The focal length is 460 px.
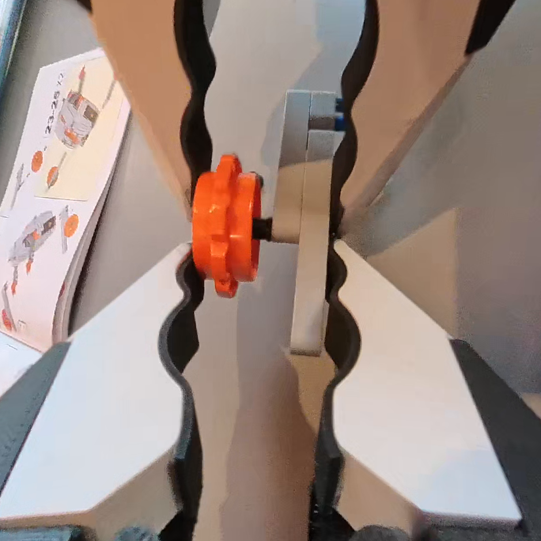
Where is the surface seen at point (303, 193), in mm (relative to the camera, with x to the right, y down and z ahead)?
(9, -21, 133)

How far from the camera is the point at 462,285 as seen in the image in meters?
0.132

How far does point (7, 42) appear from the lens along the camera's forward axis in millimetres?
334

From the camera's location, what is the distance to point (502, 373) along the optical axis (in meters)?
0.121

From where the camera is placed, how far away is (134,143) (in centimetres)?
24.6

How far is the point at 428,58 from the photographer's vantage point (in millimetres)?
98

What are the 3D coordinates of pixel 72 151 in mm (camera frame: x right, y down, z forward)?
(-120, -71, 282)

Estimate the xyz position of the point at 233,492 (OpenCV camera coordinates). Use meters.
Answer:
(-0.014, 0.080, 0.163)

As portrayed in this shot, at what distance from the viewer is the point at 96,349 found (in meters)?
0.090

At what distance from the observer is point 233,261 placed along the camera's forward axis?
0.400 feet

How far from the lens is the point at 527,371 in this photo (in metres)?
0.118

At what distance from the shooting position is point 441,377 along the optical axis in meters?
0.084
